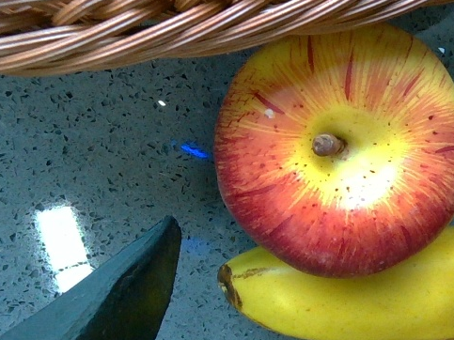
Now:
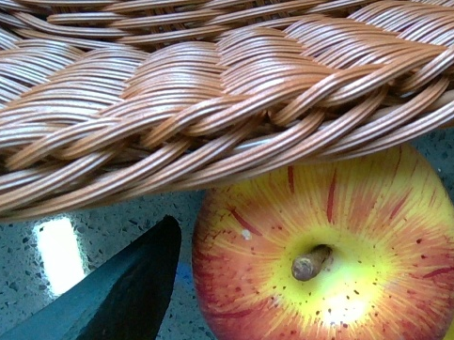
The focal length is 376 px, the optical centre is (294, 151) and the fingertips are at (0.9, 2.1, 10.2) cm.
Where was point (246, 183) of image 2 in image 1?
[268, 67]
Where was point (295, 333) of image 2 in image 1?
[316, 206]
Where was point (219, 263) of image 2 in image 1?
[244, 143]
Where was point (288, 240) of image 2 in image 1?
[308, 119]
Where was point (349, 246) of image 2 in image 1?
[365, 128]
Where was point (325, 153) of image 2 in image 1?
[341, 17]
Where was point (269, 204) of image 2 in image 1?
[290, 84]
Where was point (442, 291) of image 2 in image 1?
[452, 167]
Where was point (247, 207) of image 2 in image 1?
[270, 88]
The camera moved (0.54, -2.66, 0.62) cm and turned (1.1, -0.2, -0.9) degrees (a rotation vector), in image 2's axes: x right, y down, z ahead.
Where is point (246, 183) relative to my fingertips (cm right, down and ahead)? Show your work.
Match in image 1: (268, 67)
Lens distortion: small
With the camera's turn undone = (268, 67) rotated by (-1.1, 0.2, 0.9) degrees = (271, 74)
Shift in y = 74 - 183 = -109 px
Pixels from centre = 74 - 151 = -77 px
Depth = (focal length × move down - pixels from centre × move ahead) / shift = (376 × (-2.66) - (-77) × 0.62) / (-109) = (-1000.16 - (-47.74)) / (-109) = -952.42 / (-109) = 8.7 cm
Right of the camera = (x - centre x) × depth / focal length = (246 - 294) × 8.7 / 376 = -1.1 cm
Down from the camera = (y - centre y) × depth / focal length = (183 - 151) × 8.7 / 376 = 0.7 cm
From the fingertips = (right, down, depth) - fingertips = (-1.1, 0.7, 8.7) - (0.9, 2.1, 10.2) = (-2.0, -1.4, -1.5) cm
Between the fingers? no
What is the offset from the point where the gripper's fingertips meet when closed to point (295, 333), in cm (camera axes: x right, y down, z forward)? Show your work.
Match in image 1: (316, 206)
Lens distortion: small
With the camera's turn undone = (316, 206) rotated by (-1.1, 0.2, 0.9) degrees = (316, 214)
Shift in y = 214 - 333 = -119 px
Pixels from centre = 214 - 151 = 63 px
Depth = (focal length × move down - pixels from centre × move ahead) / shift = (376 × (-2.66) - 63 × 0.62) / (-119) = (-1000.16 - 39.06) / (-119) = -1039.22 / (-119) = 8.7 cm
Right of the camera = (x - centre x) × depth / focal length = (295 - 294) × 8.7 / 376 = 0.0 cm
Down from the camera = (y - centre y) × depth / focal length = (333 - 151) × 8.7 / 376 = 4.2 cm
From the fingertips = (right, down, depth) - fingertips = (0.0, 4.2, 8.7) - (0.9, 2.1, 10.2) = (-0.9, 2.1, -1.5) cm
Between the fingers? maybe
